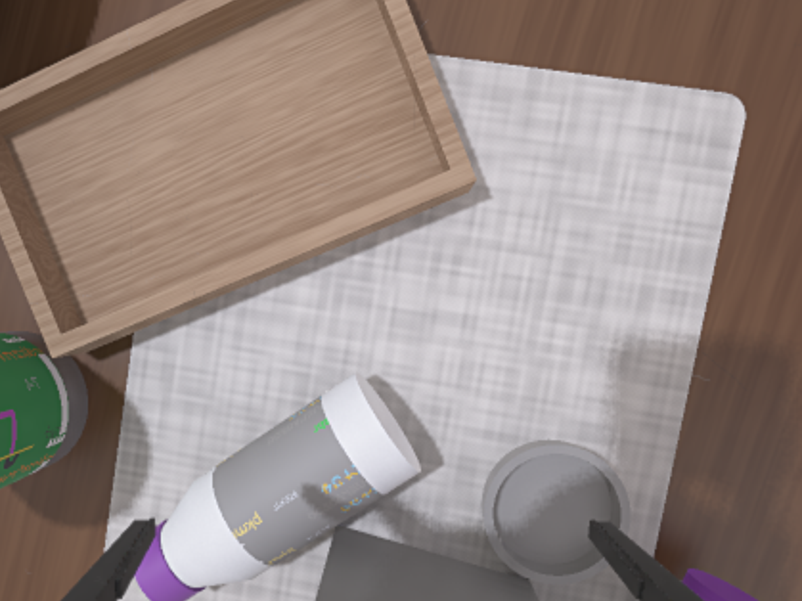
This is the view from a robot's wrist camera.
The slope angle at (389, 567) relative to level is 90 deg.
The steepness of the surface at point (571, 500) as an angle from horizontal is 0 deg.
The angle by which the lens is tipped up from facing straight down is 0 deg.
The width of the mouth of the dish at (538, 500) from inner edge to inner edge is 4.7 cm.
